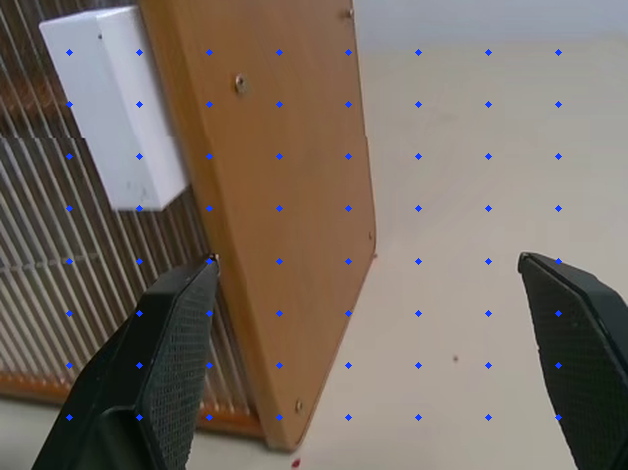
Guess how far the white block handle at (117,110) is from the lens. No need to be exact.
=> around 5 inches
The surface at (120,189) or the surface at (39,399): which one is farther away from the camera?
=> the surface at (39,399)
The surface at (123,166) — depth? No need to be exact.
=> around 6 inches
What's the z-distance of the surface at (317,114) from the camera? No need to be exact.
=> around 9 inches
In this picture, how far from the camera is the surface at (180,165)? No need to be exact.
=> around 6 inches
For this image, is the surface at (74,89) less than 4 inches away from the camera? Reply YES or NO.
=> NO
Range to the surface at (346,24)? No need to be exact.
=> around 11 inches
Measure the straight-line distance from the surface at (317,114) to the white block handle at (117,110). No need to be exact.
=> around 4 inches
